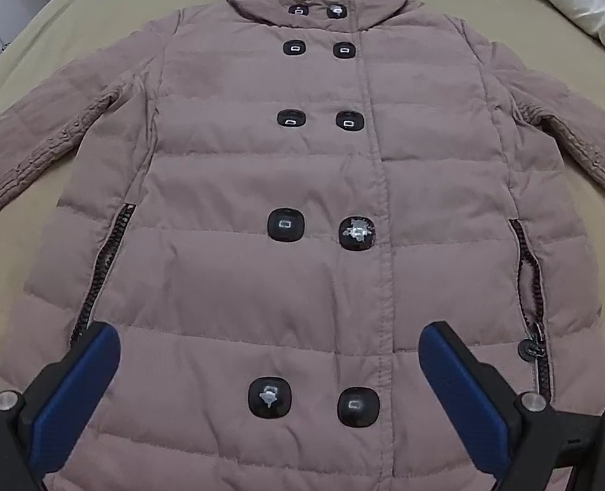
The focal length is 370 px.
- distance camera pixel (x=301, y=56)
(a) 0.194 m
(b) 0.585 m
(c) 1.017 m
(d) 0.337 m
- d
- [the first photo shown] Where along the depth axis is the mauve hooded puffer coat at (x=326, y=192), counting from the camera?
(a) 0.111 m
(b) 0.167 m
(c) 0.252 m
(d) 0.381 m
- c
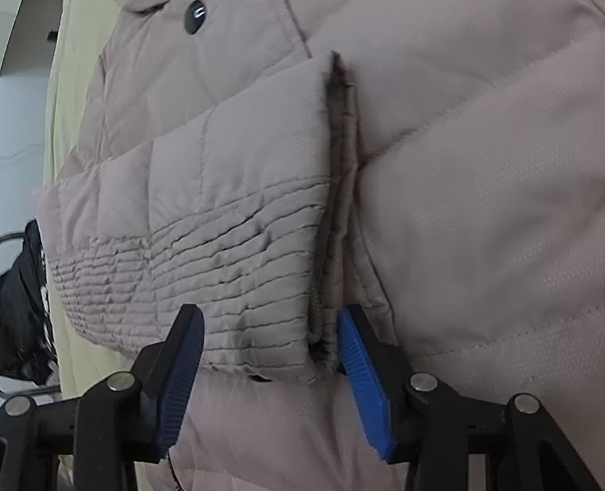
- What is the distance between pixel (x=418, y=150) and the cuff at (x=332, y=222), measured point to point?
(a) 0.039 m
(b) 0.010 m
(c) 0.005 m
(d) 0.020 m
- a
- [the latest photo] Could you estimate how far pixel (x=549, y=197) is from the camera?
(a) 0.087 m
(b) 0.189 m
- a
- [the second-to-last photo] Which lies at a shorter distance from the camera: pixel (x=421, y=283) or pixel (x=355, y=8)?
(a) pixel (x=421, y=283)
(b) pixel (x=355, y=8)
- a
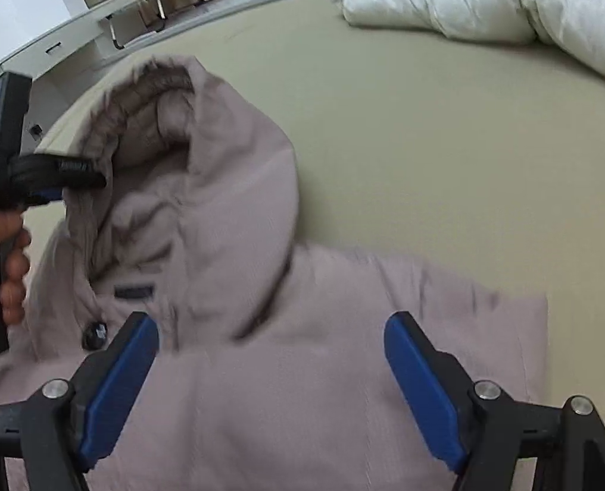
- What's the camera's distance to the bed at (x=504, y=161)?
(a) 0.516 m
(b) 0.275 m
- b
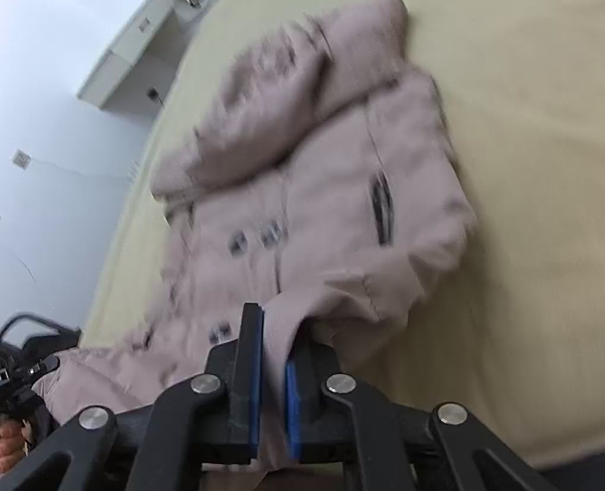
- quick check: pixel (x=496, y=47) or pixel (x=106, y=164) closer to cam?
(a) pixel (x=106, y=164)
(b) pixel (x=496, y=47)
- b
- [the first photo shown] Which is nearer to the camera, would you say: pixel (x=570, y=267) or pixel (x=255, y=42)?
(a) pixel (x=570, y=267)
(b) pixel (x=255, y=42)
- a
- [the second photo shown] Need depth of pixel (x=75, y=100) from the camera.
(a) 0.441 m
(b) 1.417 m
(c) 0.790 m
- a
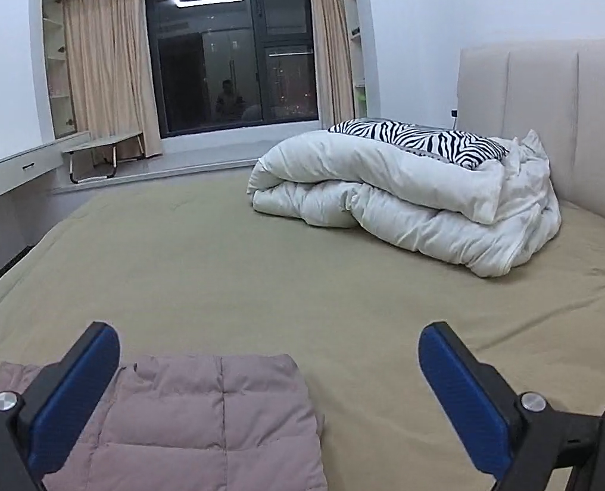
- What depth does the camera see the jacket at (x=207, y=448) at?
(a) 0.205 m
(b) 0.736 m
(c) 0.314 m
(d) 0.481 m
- c
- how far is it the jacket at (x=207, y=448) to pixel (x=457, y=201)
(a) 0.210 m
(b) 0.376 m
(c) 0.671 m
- c
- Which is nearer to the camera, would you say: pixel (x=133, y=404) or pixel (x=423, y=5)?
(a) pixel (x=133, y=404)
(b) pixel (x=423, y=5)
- a
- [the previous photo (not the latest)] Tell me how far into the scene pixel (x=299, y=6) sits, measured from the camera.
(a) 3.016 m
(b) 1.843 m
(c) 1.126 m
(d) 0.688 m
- d
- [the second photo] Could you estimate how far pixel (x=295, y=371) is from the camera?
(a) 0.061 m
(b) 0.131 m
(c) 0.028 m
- b
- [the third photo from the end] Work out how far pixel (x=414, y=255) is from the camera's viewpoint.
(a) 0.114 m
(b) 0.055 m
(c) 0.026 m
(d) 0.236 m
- d
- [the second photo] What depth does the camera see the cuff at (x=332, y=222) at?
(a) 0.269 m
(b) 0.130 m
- b
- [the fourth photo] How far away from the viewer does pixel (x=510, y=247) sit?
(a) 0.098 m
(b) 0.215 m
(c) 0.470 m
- b
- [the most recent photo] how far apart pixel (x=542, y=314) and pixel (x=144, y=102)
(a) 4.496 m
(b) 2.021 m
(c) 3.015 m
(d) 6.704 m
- c
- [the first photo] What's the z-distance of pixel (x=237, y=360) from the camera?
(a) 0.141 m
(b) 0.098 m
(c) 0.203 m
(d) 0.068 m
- c
